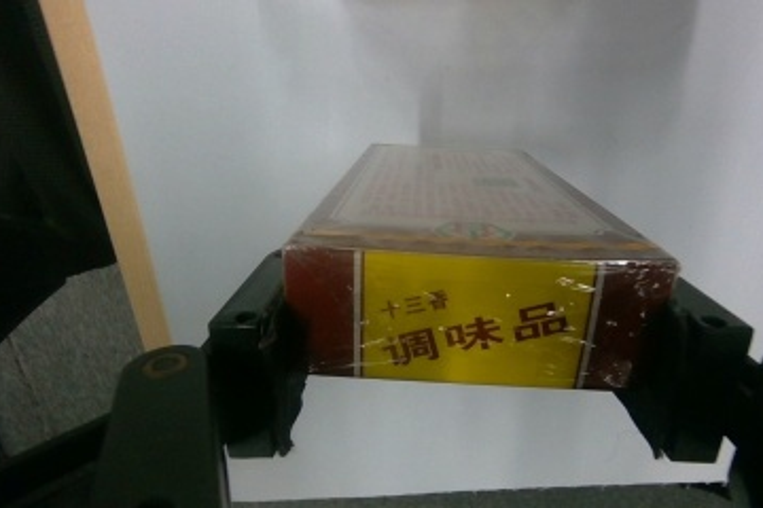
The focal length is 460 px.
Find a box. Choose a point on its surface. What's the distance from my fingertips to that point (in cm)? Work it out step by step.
Where the fingertips would meet: pixel (444, 280), depth ≈ 11.2 cm
Box: pixel (469, 278), depth ≈ 7.0 cm
Forward = object depth − fingertip depth = 7.0 − 11.2 = -4.2 cm
Right of the fingertips ≈ 0.0 cm
Down from the fingertips ≈ -0.3 cm
Straight-line distance = √(forward² + right² + down²) = √((-4.2)² + 0.0² + (-0.3)²) = 4.2 cm
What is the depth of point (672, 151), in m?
0.236
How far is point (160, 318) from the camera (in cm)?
28.1
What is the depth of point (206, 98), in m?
0.230
